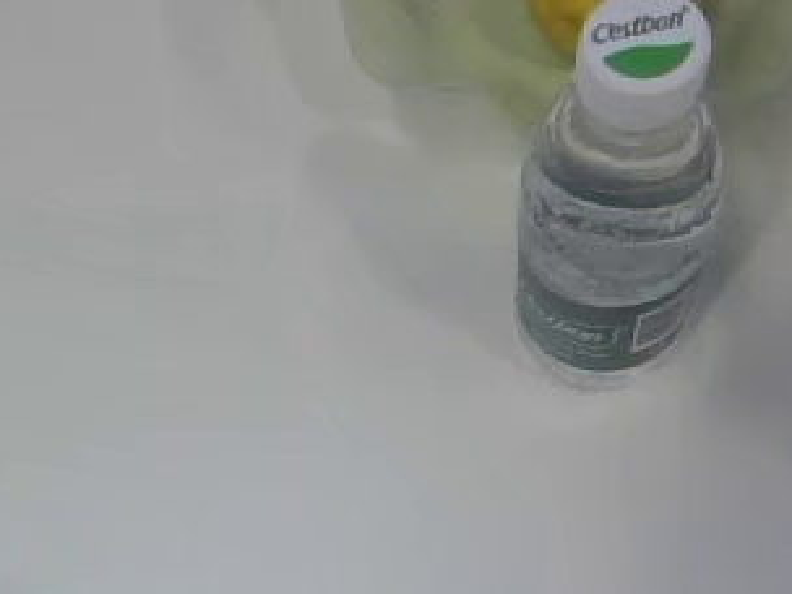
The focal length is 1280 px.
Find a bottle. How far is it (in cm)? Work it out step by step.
Position in the image: (618, 230)
Opposite edges: (523, 183), (721, 189)
Size in the image = √((721 − 523)² + (189 − 183)²) = 198 px
Real size ≈ 5.5 cm
Distance from the camera = focal length × real size / size in the image = 1280 × 5.5 / 198 = 35.6 cm
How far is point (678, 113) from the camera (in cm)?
32.1
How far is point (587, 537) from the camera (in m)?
0.452
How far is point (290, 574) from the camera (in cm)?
46.5
